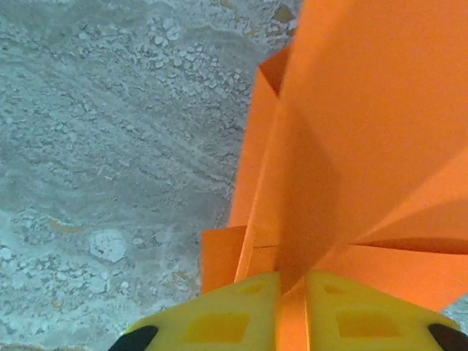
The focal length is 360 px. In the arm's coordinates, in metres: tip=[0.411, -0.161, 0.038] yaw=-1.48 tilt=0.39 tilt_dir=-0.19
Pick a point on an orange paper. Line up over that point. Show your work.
Orange paper: pixel (417, 112)
Going straight down, the gripper lands at: (291, 290)
Gap right in the image: about 0.031 m
Gap up in the image: about 0.046 m
Image right, in the arm's axes = (cos(yaw), sin(yaw)) = (cos(-1.48), sin(-1.48)) = (0.091, -0.996)
Image up, in the arm's axes = (-sin(yaw), cos(yaw)) = (0.996, 0.091)
Move = gap right * image right + gap up * image up = 0.031 * (0.091, -0.996) + 0.046 * (0.996, 0.091) = (0.049, -0.027) m
New position = tip + move = (0.411, -0.161) + (0.049, -0.027) = (0.460, -0.188) m
Distance to move = sqrt(0.049^2 + (-0.027)^2) = 0.056 m
Lined up before the move (within 0.02 m)? 0.056 >= 0.02, so no
